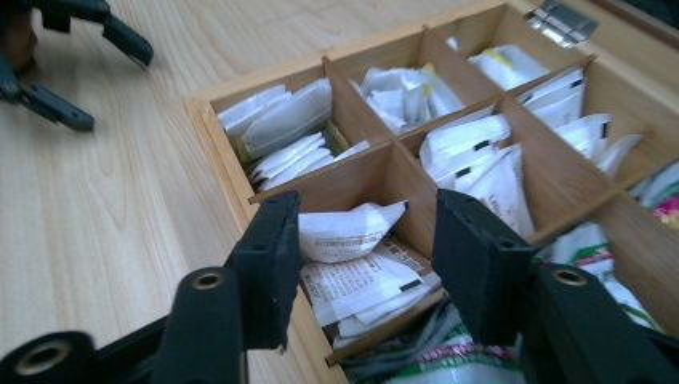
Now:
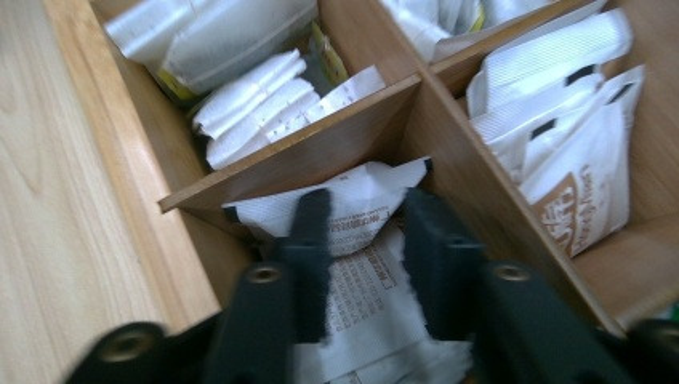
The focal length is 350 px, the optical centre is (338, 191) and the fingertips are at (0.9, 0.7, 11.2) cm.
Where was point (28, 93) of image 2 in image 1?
[122, 163]
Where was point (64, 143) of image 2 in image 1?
[145, 195]
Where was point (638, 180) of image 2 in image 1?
[536, 215]
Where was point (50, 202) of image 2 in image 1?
[130, 235]
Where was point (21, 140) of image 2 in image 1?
[114, 193]
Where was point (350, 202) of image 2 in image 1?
[356, 226]
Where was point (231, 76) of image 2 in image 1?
[276, 148]
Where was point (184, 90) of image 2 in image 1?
[246, 155]
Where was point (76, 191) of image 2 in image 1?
[150, 228]
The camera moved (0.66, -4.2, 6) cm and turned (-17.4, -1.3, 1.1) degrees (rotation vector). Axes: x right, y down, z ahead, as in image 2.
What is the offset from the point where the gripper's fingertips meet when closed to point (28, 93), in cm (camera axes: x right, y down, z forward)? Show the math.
Match in image 1: (122, 163)
Lens distortion: small
Corrected for the turn = (122, 163) rotated by (17.4, 1.3, -1.1) degrees = (116, 56)
Shift in x = 116 - 28 = 88 px
Pixels from centre = 116 - 338 = -222 px
Depth = (focal length * move right - pixels from centre * move ahead) / shift = (350 * 0.66 - (-222) * 6) / 88 = (231 - (-1332)) / 88 = 1563 / 88 = 17.8 cm
Right of the camera: about -16.0 cm
Down from the camera: about -5.0 cm
Offset = (right, down, depth) - fingertips = (-16.0, -5.0, 17.8) - (0.9, 0.7, 11.2) = (-16.9, -5.7, 6.6) cm
Is that point where the fingertips would close? no
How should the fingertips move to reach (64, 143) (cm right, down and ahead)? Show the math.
Match in image 1: (145, 195)
Lens distortion: small
Corrected for the turn = (145, 195) rotated by (17.4, 1.3, -1.1) degrees = (146, 90)
Shift in x = 146 - 64 = 82 px
Pixels from centre = 146 - 338 = -192 px
Depth = (focal length * move right - pixels from centre * move ahead) / shift = (350 * 0.66 - (-192) * 6) / 82 = (231 - (-1152)) / 82 = 1383 / 82 = 16.9 cm
Right of the camera: about -13.4 cm
Down from the camera: about -2.4 cm
Offset = (right, down, depth) - fingertips = (-13.4, -2.4, 16.9) - (0.9, 0.7, 11.2) = (-14.3, -3.1, 5.7) cm
Is that point where the fingertips would close? no
